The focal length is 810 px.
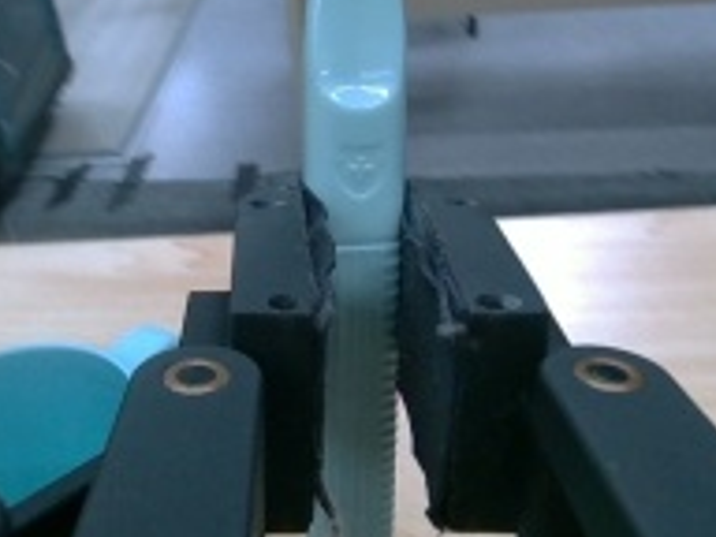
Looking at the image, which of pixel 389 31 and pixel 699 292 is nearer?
pixel 389 31

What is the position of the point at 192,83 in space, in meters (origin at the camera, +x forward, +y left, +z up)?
(2.073, 0.436, 0.485)

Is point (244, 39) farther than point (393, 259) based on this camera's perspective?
Yes

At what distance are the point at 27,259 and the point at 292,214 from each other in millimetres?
394

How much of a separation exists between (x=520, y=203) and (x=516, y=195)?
0.03 metres

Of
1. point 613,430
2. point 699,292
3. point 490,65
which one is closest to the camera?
point 613,430

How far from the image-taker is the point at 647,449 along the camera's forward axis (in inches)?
2.56

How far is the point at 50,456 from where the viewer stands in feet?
0.85

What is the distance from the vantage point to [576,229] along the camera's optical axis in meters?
0.44

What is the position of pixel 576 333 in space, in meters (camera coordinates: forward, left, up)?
(0.378, -0.097, -0.029)

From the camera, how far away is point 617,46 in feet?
6.80

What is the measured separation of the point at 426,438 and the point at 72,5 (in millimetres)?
2831

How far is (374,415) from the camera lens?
0.10 m

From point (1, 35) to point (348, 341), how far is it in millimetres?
1784

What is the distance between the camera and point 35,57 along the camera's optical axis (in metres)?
1.85

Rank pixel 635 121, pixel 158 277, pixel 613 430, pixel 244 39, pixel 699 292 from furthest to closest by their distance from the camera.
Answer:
pixel 244 39 → pixel 635 121 → pixel 158 277 → pixel 699 292 → pixel 613 430

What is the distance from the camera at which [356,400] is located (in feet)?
0.33

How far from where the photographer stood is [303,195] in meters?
0.10

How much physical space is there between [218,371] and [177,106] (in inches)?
78.77

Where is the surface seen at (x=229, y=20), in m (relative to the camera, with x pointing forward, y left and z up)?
(2.406, 0.393, 0.757)

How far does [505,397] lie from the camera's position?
79mm

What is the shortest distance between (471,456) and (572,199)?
155.2 centimetres

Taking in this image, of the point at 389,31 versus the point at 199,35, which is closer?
the point at 389,31
